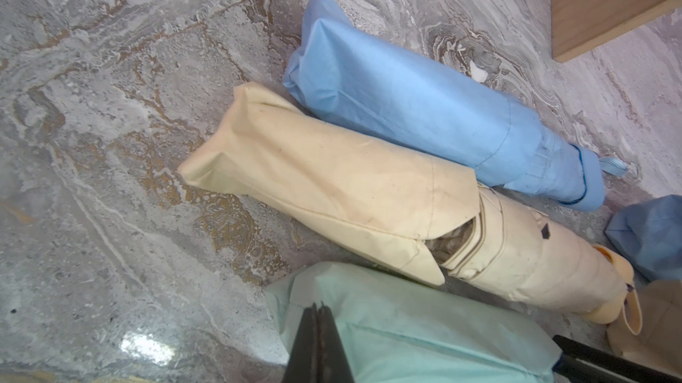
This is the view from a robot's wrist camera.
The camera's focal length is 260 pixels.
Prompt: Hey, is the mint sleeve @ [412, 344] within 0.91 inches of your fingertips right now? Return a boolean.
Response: false

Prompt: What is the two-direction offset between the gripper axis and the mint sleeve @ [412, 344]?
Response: right by 1.7 inches; down by 1.3 inches

